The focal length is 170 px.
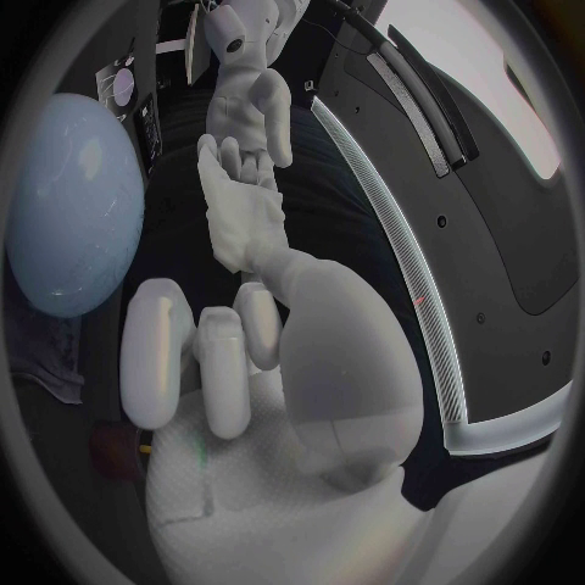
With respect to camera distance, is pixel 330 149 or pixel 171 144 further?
pixel 330 149

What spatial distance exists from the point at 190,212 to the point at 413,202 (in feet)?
4.931

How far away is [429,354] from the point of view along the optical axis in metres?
0.932

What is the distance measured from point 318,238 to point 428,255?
0.851 m

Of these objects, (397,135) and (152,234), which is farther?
(397,135)

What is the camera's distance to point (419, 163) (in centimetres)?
86.8

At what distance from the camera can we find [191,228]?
0.664m

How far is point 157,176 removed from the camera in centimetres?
68.1

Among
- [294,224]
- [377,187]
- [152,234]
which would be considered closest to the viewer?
[152,234]

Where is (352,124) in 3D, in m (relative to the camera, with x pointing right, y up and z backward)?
(0.714, 1.480, -1.368)

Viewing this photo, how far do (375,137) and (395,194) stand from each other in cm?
53.5

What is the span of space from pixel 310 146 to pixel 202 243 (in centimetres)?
125.4

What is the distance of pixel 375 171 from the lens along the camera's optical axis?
4.010 ft

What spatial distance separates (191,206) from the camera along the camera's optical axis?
70.0 cm

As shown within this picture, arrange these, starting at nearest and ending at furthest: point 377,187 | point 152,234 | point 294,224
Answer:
point 152,234, point 294,224, point 377,187

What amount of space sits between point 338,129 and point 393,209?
40.97 inches

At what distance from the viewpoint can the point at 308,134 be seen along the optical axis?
4.573ft

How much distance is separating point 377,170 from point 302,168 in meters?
0.739

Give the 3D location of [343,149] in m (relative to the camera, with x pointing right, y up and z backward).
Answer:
(0.598, 1.248, -1.473)

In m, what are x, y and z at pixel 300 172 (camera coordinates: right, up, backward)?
(0.091, 0.711, -1.091)

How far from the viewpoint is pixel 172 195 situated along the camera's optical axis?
67.9cm

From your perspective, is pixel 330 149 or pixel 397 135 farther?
pixel 330 149

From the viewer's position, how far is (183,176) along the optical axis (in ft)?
2.431
